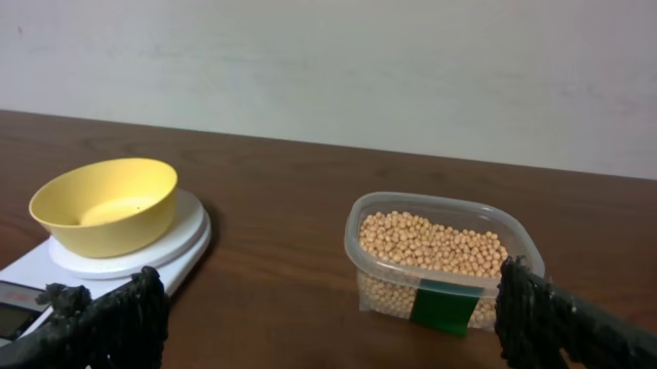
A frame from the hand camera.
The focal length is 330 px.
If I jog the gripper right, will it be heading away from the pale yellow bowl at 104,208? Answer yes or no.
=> yes
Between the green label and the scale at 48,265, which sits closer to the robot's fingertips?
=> the green label
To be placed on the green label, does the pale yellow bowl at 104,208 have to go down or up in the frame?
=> down
